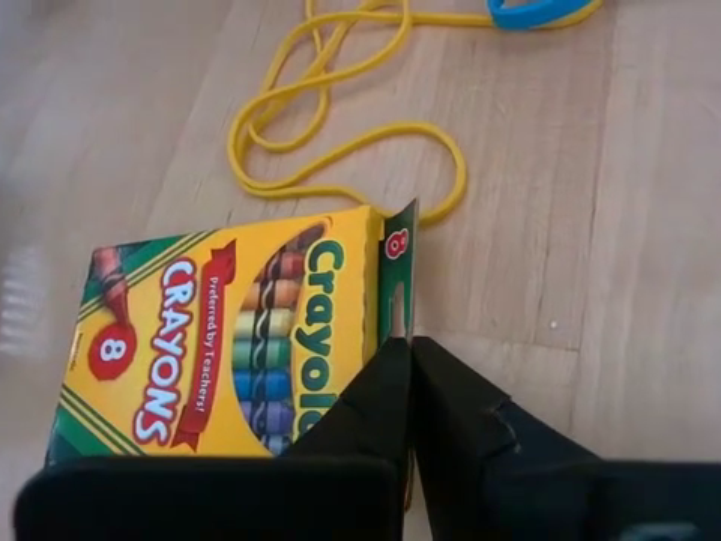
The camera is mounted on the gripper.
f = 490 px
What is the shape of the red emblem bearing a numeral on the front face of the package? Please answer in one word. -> Circular
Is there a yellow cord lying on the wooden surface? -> Yes, there is.
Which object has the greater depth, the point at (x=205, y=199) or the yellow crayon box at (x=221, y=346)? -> The point at (x=205, y=199).
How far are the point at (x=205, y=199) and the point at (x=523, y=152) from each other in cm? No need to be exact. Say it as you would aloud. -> Ten centimetres.
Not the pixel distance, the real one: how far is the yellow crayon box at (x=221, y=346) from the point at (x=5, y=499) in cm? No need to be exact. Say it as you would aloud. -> Nine centimetres.
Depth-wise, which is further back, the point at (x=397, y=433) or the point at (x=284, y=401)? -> The point at (x=284, y=401).
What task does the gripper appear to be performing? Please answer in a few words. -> Grasping a crayon box
